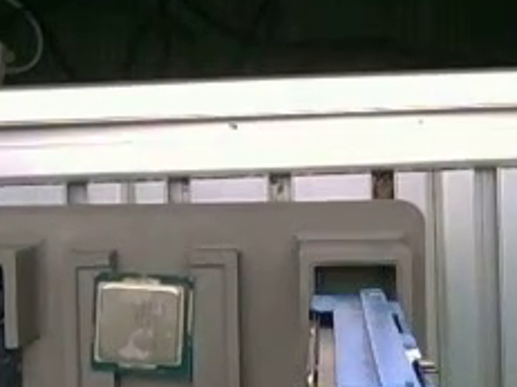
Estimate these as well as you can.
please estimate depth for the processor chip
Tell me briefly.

Looks like 32.7 centimetres.

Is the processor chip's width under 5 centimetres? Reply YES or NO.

YES

